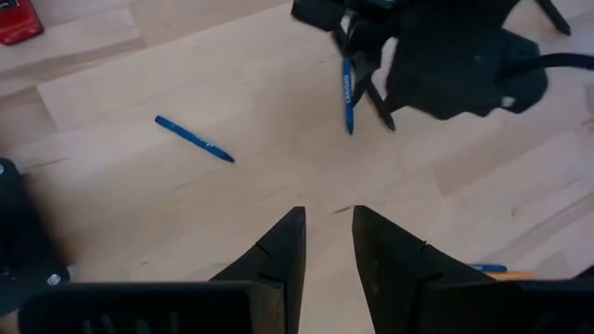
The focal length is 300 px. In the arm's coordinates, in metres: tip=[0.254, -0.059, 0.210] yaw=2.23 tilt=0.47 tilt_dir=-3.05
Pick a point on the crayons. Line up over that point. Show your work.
Crayons: at (197, 140)
Where the gripper would land: (255, 196)
Error right in the picture ~ -0.061 m
Error up in the picture ~ 0.057 m
Picture right, in the arm's axes = (cos(yaw), sin(yaw)) = (cos(2.23), sin(2.23)) = (-0.612, 0.790)
Picture up, in the arm's axes = (-sin(yaw), cos(yaw)) = (-0.790, -0.612)
Move = error right * picture right + error up * picture up = -0.061 * (-0.612, 0.790) + 0.057 * (-0.790, -0.612) = (-0.008, -0.083) m
New position = tip + move = (0.254, -0.059) + (-0.008, -0.083) = (0.246, -0.142) m
Distance to move = sqrt((-0.008)**2 + (-0.083)**2) = 0.083 m
Lined up before the move (within 0.02 m)? 0.083 >= 0.02, so no
